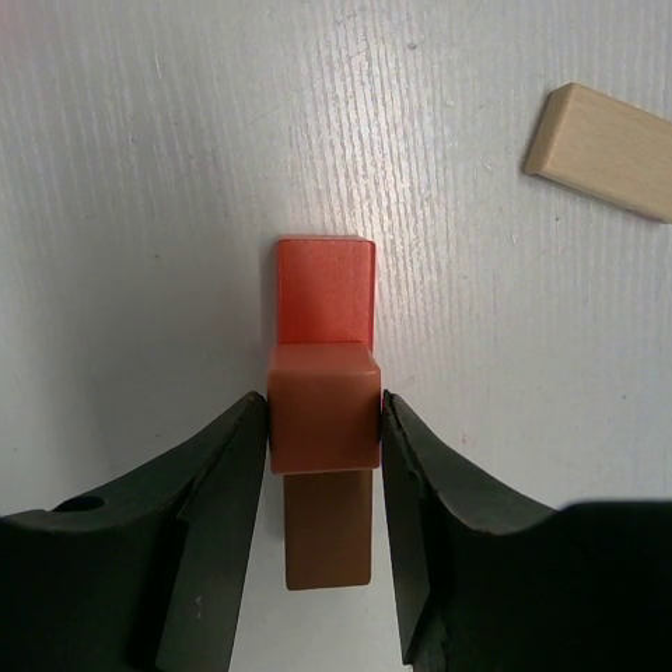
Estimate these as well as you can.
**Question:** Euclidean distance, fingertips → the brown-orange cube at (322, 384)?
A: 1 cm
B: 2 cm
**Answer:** A

